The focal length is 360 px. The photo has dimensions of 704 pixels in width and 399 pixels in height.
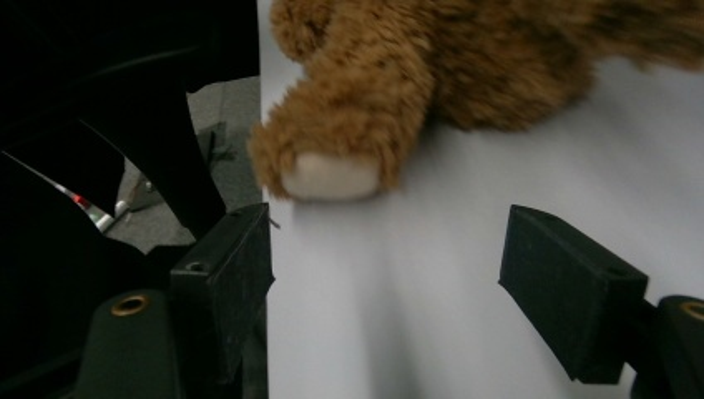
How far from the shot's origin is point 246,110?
1.461m

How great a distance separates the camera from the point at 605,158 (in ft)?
0.561

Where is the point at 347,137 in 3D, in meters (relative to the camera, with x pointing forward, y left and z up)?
(0.162, 0.002, 0.028)

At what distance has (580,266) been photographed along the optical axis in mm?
68

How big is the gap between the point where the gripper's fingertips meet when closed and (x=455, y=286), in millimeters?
63

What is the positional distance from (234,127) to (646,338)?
4.858ft

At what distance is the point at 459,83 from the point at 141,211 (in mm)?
1332

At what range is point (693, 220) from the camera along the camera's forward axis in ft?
0.475

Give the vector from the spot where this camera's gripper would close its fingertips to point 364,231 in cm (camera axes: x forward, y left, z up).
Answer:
(7.1, 0.2, -1.0)

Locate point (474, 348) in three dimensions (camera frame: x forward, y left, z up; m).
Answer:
(0.139, -0.047, -0.057)

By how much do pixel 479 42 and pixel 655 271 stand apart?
12.3 centimetres

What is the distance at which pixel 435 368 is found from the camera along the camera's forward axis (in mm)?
138

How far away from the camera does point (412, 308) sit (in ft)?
0.506

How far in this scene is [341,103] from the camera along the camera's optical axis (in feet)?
0.541

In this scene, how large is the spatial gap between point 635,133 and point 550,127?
3.7 cm

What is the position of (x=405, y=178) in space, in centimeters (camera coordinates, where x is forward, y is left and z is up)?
(19.6, -2.9, 1.1)

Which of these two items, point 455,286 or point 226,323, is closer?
point 226,323

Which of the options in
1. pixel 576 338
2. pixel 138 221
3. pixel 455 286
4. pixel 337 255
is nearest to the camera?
pixel 576 338

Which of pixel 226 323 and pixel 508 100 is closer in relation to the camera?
pixel 226 323

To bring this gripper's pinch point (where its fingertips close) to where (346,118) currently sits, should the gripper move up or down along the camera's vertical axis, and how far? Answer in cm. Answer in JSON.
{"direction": "up", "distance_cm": 4.3}

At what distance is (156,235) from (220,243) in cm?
126.0

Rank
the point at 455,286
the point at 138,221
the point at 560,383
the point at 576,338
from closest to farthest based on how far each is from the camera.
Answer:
the point at 576,338 < the point at 560,383 < the point at 455,286 < the point at 138,221

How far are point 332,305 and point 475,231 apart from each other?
7.4 cm

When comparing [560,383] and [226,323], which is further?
[560,383]

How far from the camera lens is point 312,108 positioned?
166mm

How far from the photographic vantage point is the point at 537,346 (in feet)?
0.438

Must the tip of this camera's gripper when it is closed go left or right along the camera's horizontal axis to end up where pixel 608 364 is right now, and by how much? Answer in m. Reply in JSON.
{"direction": "right", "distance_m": 0.038}
